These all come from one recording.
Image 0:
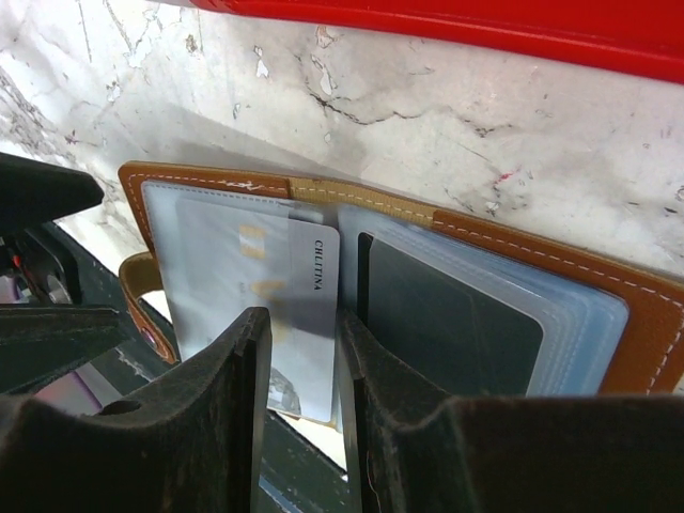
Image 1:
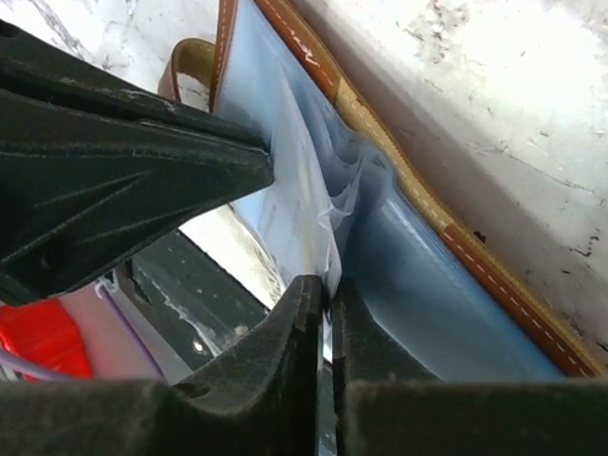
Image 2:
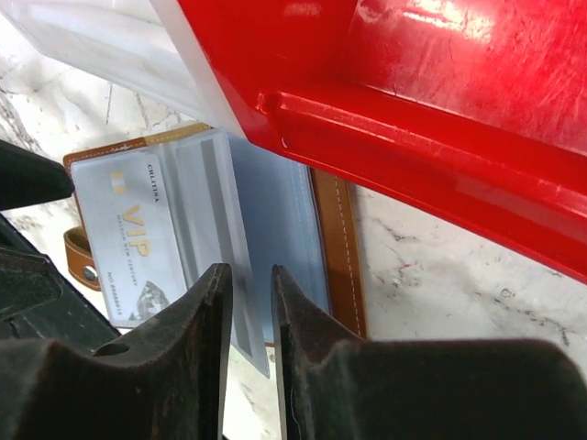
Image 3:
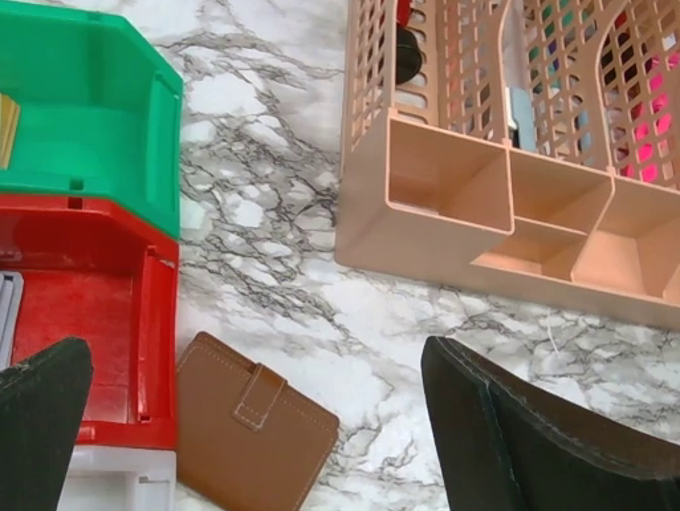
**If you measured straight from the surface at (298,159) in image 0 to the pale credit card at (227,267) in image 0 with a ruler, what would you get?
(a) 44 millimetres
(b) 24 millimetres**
a

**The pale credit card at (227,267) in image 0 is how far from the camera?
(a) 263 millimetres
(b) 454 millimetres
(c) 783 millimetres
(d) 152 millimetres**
d

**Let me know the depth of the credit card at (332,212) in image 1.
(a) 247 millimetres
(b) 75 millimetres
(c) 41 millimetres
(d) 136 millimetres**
d

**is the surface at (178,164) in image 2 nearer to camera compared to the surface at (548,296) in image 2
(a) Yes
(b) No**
b

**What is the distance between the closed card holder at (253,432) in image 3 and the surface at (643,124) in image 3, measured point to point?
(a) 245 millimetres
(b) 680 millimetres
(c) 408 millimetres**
c

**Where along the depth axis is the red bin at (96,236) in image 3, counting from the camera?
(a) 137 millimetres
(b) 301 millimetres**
b

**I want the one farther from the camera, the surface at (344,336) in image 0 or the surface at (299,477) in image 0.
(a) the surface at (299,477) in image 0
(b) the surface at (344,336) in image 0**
a

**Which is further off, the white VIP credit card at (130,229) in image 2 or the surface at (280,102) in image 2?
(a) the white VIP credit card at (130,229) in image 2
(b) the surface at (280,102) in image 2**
a

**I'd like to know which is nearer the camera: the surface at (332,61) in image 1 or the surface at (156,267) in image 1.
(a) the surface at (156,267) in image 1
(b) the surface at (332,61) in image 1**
b

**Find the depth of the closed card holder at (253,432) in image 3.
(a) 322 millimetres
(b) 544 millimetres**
a

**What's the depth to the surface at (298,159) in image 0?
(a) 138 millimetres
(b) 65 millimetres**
a

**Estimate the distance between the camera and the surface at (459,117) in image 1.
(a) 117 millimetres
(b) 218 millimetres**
a

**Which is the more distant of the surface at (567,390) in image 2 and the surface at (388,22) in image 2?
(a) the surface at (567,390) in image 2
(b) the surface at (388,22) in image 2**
b

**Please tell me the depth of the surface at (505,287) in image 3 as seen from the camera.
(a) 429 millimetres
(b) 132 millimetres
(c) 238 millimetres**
a

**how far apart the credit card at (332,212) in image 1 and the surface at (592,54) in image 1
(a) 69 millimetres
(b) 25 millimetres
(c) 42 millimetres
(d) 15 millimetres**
a

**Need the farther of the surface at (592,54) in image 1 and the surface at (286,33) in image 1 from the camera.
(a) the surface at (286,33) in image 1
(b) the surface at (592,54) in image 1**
a

